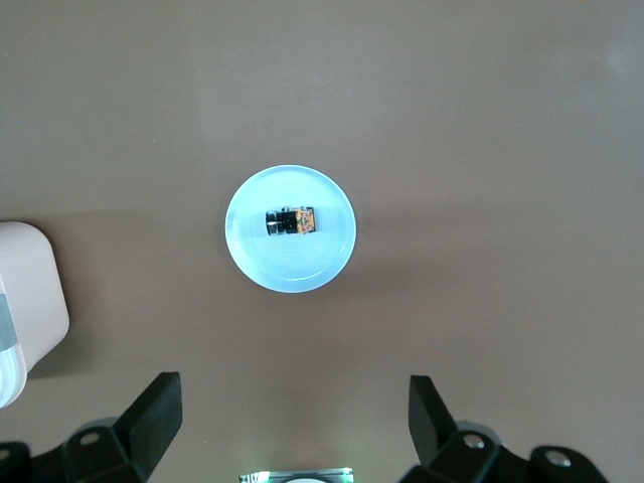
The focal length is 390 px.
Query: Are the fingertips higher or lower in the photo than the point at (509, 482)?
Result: The fingertips are higher in the photo.
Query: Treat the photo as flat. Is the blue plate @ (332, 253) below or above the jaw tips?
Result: The blue plate @ (332, 253) appears above the jaw tips in the photo.
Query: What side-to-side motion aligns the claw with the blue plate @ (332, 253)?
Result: Close to 0.027 m right.
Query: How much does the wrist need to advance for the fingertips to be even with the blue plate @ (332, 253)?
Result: 0.413 m or so.
